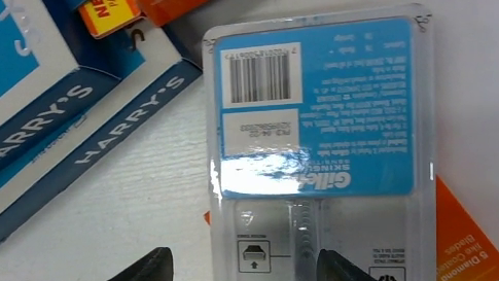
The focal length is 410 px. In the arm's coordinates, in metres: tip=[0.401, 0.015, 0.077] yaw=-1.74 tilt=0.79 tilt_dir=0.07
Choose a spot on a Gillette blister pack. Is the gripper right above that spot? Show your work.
Gillette blister pack: at (321, 118)
Spot straight below the gripper: (262, 229)
Gap right in the picture ≈ 0.028 m
Gap up in the picture ≈ 0.050 m
Picture right, in the arm's axes = (cos(yaw), sin(yaw)) = (cos(-1.74), sin(-1.74)) = (-0.168, -0.986)
Picture up, in the arm's axes = (-sin(yaw), cos(yaw)) = (0.986, -0.168)
Move = gap right · picture right + gap up · picture up = 0.028 · (-0.168, -0.986) + 0.050 · (0.986, -0.168) = (0.045, -0.036) m
New position = tip + move = (0.401, 0.015) + (0.045, -0.036) = (0.446, -0.021) m
Length of the move = √(0.045² + (-0.036)²) = 0.058 m
Lined up (within 0.02 m)? 0.058 ≥ 0.02, so no
